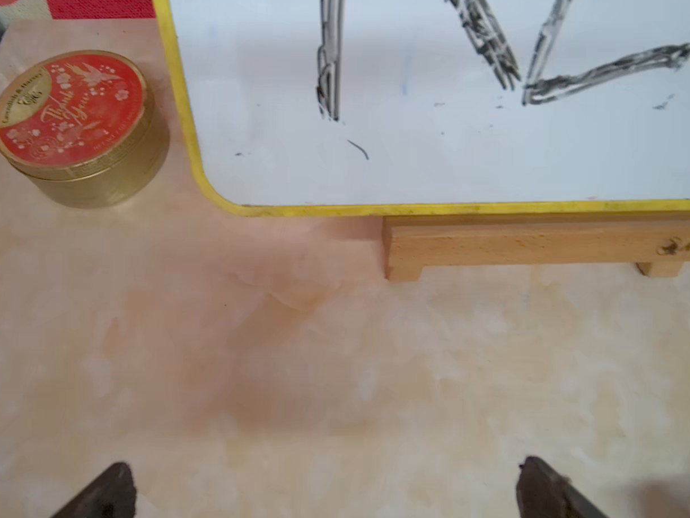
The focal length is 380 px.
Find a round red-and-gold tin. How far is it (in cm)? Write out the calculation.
Position in the image: (75, 125)
Edge pixels: (48, 59), (110, 204)
Size in the image = √((110 − 48)² + (204 − 59)²) = 158 px
Physical size ≈ 10.4 cm
Distance from the camera = focal length × physical size ÷ size in the image = 380 × 10.4 ÷ 158 = 25.0 cm
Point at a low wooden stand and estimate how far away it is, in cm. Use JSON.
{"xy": [587, 244], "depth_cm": 18.0}
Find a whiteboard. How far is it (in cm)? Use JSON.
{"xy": [488, 153], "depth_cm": 17.6}
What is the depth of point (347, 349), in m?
0.217
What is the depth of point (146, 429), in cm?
20.1
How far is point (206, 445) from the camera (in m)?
0.197
